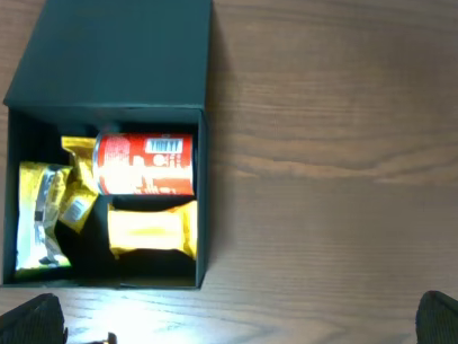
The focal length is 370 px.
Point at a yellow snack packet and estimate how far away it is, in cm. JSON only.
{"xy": [141, 229], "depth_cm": 40.2}
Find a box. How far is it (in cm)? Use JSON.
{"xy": [110, 71], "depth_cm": 38.2}
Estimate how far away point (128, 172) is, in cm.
37.2
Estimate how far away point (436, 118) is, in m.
0.447
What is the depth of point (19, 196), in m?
0.373
